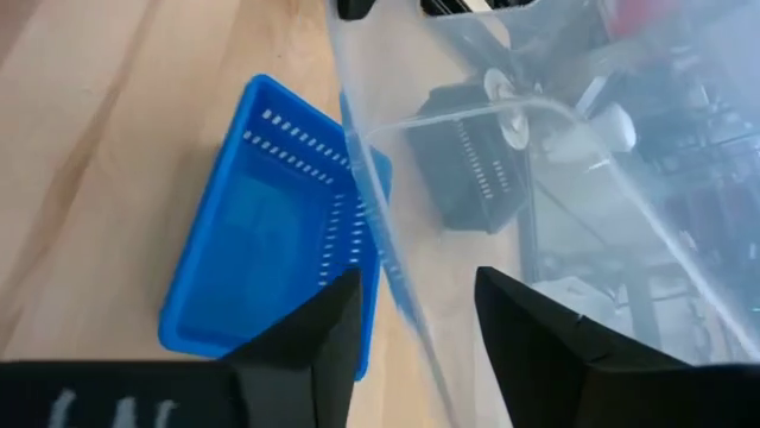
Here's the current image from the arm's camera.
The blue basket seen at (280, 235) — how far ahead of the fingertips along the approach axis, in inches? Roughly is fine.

6

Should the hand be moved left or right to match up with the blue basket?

left

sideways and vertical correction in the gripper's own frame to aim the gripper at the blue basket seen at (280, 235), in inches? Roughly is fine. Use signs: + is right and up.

(-3, -2)

